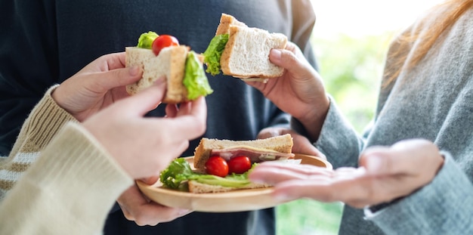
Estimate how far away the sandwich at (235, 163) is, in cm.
58.0
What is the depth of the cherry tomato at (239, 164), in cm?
58.0
